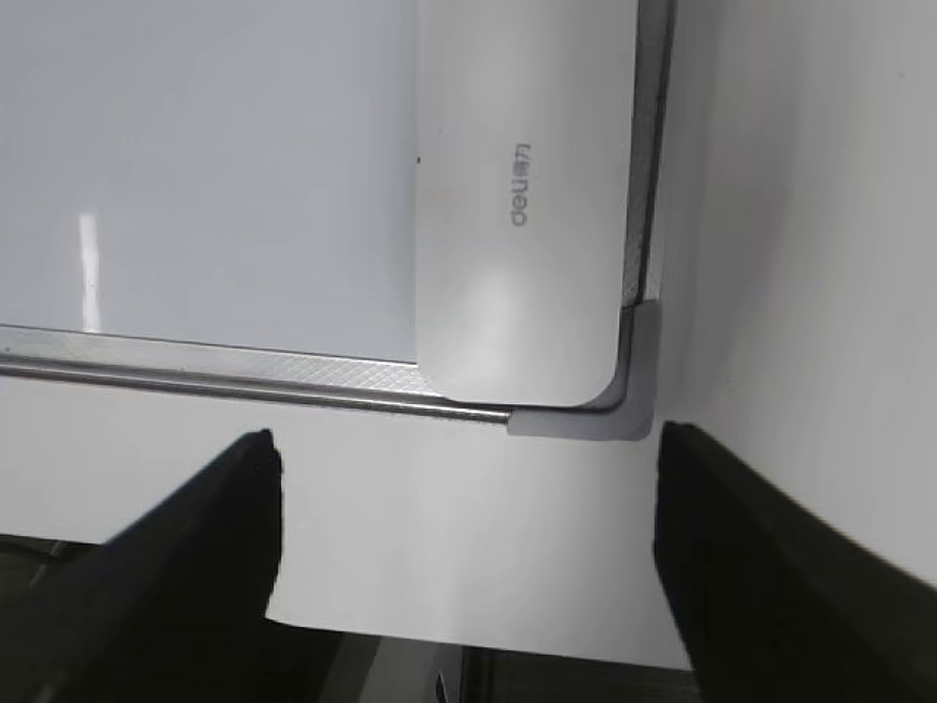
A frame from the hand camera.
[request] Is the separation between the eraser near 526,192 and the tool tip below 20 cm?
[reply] Yes
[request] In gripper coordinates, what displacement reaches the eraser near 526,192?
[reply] The gripper should go 0.8 in right, 0.8 in up and 4.4 in forward.
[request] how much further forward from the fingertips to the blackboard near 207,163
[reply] That'd be 6.1 in.
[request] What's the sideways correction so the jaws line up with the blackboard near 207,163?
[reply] Estimate: 3.4 in left.
